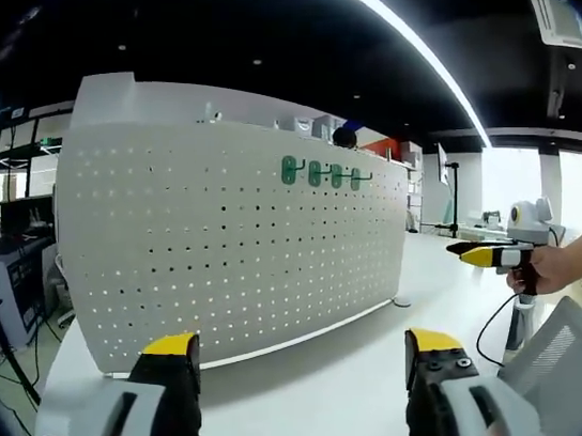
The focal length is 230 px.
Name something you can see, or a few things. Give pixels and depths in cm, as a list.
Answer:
- perforated mounting plate (223, 247): 30.9 cm
- white table (319, 418): 20.4 cm

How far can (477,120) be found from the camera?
9.204 ft

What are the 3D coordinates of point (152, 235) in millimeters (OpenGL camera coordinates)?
(-178, -20, -251)

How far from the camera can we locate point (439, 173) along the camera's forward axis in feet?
6.09

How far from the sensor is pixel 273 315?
360 millimetres

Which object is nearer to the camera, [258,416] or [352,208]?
[258,416]

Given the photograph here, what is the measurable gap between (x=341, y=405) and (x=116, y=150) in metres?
0.45

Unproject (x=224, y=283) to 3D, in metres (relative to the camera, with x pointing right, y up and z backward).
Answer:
(-0.098, -0.094, -0.309)

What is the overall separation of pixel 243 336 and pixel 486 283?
86.7 cm

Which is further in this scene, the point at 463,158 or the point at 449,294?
the point at 463,158

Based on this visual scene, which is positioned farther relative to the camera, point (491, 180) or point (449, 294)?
point (491, 180)

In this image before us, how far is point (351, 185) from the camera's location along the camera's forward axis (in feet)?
1.41

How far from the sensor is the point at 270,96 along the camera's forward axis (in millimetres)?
2940

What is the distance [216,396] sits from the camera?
23.4 centimetres

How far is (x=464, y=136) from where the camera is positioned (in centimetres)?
412.0

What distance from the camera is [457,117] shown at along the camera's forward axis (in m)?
3.34

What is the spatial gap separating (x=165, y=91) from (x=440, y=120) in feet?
15.88

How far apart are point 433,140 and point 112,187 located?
19.667ft
